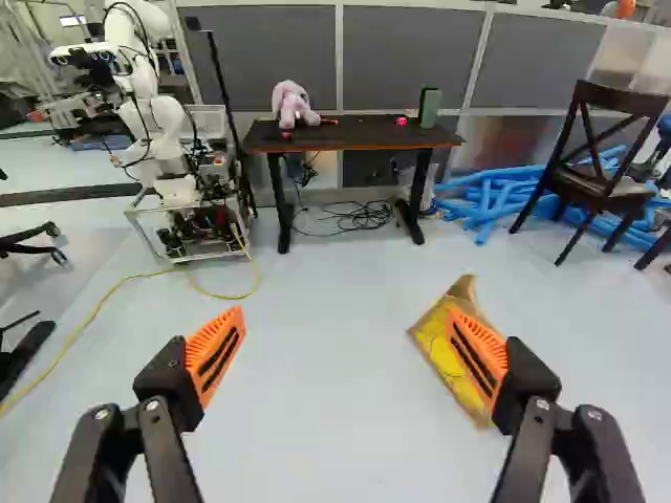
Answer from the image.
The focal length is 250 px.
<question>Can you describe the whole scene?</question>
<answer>The view looks across a pale floor in a lab-like room, with a gripper's two orange fingers in the foreground and a brown and yellow packet lying near the right one. A dark table with a plush toy on it stands against grey partition panels at the back. A white robot arm on a frame is on the left, and a dark wooden chair stands by a pile of blue tubes on the right.</answer>
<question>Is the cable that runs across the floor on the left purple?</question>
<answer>No, the cable running across the floor on the left is yellow.</answer>
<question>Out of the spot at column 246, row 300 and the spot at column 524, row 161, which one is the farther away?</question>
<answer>spot at column 524, row 161</answer>
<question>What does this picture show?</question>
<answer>It shows a workshop or lab space seen past two orange-tipped gripper fingers, with a dark table, a white robot arm on a wheeled base and a wooden chair.</answer>
